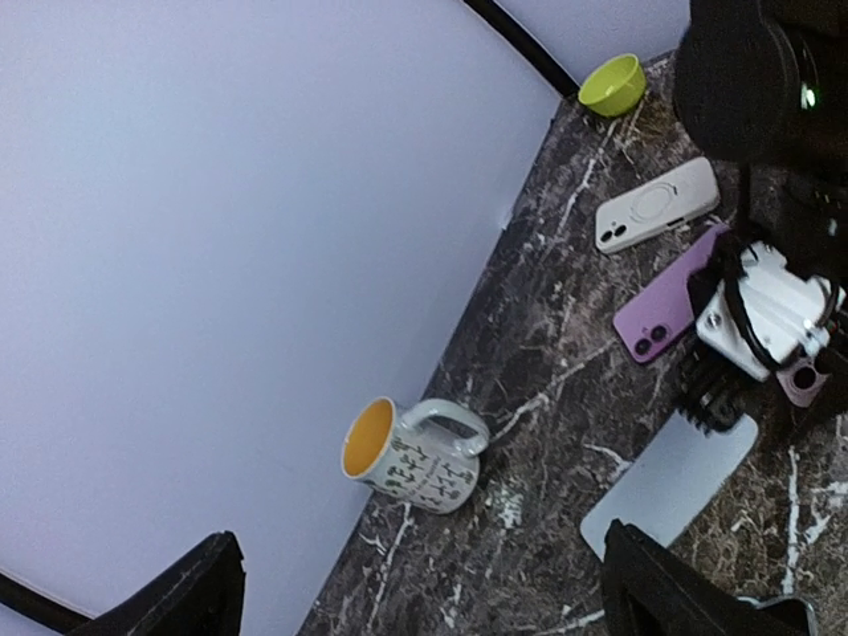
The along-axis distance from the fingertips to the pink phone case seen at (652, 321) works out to 27 centimetres.
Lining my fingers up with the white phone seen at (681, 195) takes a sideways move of 27 centimetres right.
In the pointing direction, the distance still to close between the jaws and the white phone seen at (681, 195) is 35 centimetres.
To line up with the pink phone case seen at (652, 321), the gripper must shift right.
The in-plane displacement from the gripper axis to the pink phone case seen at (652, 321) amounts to 21 centimetres right and 6 centimetres down.
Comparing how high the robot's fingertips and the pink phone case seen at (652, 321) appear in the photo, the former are lower.
